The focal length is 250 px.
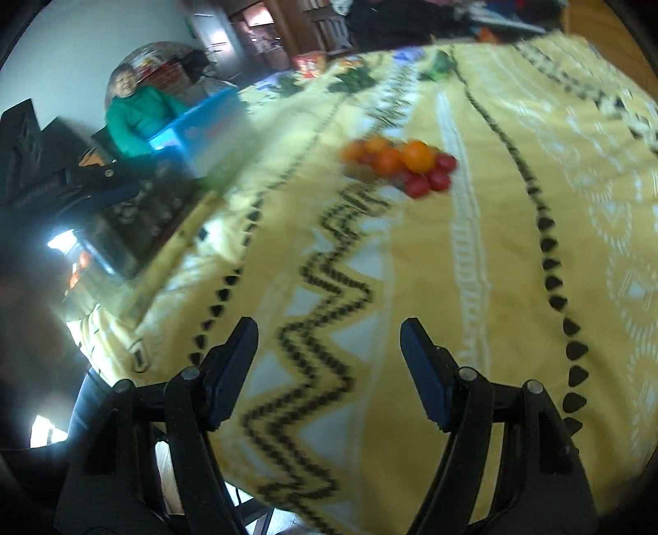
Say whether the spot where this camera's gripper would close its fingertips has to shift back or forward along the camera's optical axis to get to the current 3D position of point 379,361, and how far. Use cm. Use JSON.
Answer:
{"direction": "forward", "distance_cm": 3.0}

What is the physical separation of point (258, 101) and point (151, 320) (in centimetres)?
89.0

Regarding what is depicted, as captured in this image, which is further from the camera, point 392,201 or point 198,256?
point 198,256

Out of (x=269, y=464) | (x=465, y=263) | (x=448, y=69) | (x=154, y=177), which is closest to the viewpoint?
(x=269, y=464)

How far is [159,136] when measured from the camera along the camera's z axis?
0.29 metres

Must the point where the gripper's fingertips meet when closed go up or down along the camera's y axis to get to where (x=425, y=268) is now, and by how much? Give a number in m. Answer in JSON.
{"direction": "up", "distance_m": 0.031}

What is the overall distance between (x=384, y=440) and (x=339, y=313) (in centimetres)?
10.1

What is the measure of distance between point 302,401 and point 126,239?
0.920ft

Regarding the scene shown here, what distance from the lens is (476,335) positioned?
0.15 meters

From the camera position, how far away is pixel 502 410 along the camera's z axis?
0.05m

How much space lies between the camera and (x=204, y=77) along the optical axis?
61.55 inches

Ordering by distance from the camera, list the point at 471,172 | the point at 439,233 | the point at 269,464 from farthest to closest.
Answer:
the point at 471,172 → the point at 439,233 → the point at 269,464

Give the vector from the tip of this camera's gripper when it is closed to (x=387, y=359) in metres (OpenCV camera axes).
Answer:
(0.041, 0.030, 0.029)

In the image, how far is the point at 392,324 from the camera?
173mm

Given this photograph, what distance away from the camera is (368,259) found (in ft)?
0.69

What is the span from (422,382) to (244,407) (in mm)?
147

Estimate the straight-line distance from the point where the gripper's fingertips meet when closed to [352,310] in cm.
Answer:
6.5

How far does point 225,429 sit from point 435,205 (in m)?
0.28

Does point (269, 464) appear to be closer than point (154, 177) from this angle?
Yes

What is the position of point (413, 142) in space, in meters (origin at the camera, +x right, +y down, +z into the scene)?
(0.096, -0.129, 0.240)

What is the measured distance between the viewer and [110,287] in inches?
9.96

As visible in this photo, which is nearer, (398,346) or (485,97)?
(398,346)

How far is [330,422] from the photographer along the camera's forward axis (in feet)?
0.47

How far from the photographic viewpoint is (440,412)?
0.207ft

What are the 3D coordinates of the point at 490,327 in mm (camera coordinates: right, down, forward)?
(116, 46, 146)

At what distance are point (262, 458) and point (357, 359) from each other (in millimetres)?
103

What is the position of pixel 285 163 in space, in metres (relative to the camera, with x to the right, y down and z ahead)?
(-0.062, -0.156, 0.377)
